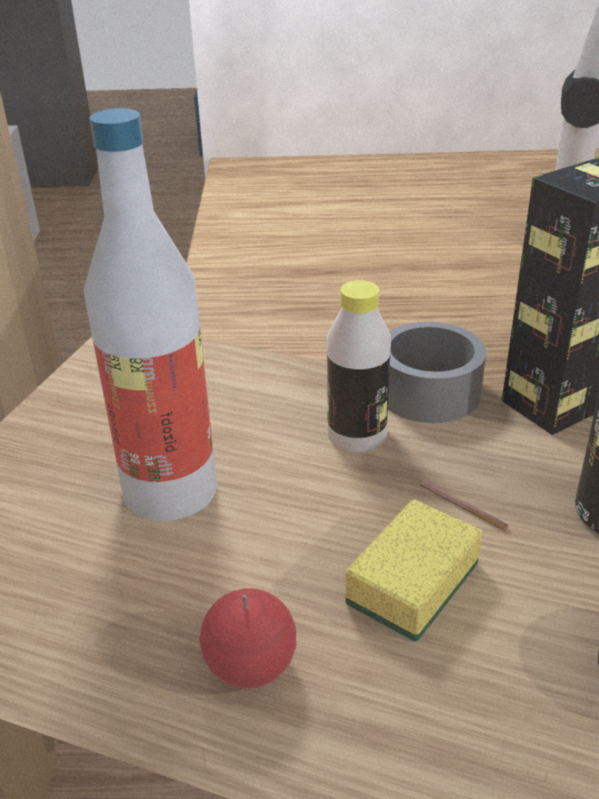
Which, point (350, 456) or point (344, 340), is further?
point (350, 456)

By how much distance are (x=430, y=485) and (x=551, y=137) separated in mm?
834

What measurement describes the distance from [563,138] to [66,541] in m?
0.705

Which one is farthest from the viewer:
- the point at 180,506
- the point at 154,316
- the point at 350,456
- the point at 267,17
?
the point at 267,17

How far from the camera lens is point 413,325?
801 mm

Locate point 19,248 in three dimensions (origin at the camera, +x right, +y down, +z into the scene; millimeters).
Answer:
(-445, -240, 1357)

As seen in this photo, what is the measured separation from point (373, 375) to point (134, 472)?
0.203 metres

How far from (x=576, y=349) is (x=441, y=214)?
1.587ft

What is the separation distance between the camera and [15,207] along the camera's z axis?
1339 millimetres

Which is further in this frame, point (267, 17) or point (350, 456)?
point (267, 17)

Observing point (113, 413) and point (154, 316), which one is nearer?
point (154, 316)

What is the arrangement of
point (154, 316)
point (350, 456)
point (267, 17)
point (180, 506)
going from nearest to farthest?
point (154, 316)
point (180, 506)
point (350, 456)
point (267, 17)

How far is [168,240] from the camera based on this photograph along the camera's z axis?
565 millimetres

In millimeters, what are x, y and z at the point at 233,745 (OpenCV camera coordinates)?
(-39, 205, 505)

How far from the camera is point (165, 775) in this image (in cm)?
49.0

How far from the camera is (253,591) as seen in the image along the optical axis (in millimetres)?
532

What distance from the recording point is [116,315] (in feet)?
1.831

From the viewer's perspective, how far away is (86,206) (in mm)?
3484

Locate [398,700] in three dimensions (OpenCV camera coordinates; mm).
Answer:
(61, 186, 527)

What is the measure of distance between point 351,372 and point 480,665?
24.6 centimetres

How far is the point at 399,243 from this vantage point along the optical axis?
1060 mm

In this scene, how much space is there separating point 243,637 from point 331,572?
124 millimetres

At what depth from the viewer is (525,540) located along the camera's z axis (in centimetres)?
63.6
